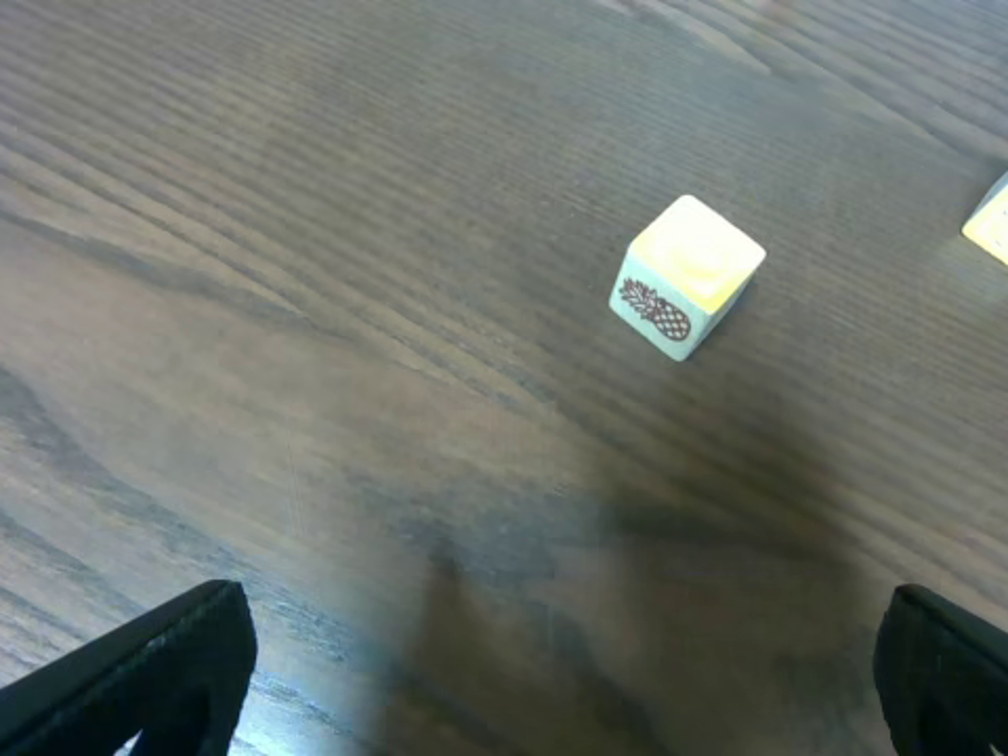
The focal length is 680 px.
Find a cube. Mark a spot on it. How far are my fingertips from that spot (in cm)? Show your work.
Where the fingertips would meet: at (552, 620), depth ≈ 9.5 cm
Cube: at (691, 261), depth ≈ 18.4 cm
Ahead = object depth - fingertip depth = 18.4 - 9.5 = 8.9 cm
Right of the fingertips ≈ 3.6 cm
Down from the fingertips ≈ -6.5 cm
Distance = √(ahead² + right² + down²) = √(8.9² + 3.6² + (-6.5)²) = 11.6 cm
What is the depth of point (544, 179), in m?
0.229
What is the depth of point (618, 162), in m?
0.237
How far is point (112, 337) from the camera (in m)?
0.185
